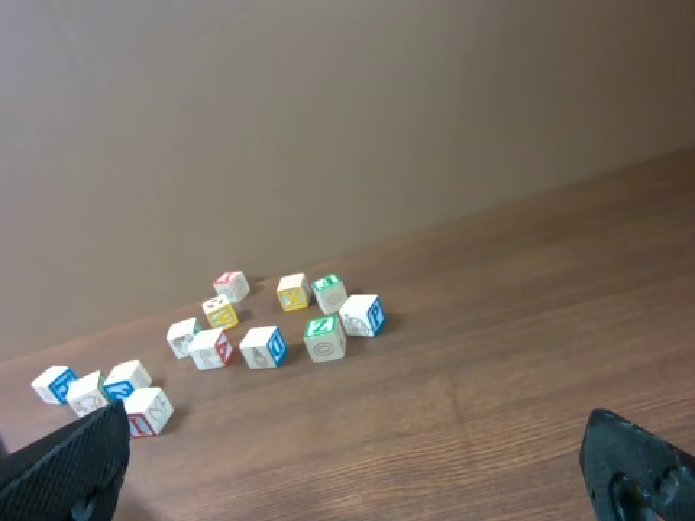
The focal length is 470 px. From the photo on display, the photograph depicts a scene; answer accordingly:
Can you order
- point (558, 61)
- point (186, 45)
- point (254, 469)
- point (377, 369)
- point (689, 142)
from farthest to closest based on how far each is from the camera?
1. point (689, 142)
2. point (558, 61)
3. point (186, 45)
4. point (377, 369)
5. point (254, 469)

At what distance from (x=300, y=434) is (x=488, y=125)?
1.426 ft

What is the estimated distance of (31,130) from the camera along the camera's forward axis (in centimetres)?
55.1

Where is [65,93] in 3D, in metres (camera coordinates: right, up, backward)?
(-0.321, 0.191, -0.537)

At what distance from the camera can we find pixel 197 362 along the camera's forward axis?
481mm

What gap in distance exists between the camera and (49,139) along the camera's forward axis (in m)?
0.556

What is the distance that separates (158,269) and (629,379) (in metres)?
0.554

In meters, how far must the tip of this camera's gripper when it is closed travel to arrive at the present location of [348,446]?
0.261

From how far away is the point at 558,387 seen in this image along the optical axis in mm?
326

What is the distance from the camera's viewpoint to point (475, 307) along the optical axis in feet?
1.443

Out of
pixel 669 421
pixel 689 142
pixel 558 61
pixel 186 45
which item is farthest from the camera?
pixel 689 142

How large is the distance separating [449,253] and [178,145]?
0.350m

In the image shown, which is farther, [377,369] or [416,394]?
[377,369]

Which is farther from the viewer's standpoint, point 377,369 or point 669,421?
point 377,369

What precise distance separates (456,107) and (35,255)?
572 millimetres

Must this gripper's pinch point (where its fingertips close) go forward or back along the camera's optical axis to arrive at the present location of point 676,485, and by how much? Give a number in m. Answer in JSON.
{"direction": "back", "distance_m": 0.028}

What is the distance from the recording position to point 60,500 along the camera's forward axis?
0.246 feet

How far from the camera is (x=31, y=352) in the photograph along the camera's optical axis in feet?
2.198

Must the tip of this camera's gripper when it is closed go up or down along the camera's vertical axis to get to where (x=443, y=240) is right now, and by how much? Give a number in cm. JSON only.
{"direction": "up", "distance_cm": 5.9}

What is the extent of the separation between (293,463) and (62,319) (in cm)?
47.9

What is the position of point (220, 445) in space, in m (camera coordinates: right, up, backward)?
(-0.102, -0.149, -0.380)

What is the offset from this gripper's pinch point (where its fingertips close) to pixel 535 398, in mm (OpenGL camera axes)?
(129, -61, -228)

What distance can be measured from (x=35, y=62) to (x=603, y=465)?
64.1 centimetres

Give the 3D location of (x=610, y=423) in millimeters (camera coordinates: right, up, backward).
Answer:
(48, -30, -84)

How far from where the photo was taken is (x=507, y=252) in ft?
1.685

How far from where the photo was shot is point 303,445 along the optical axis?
35.2 cm

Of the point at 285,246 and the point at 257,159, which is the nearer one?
the point at 257,159
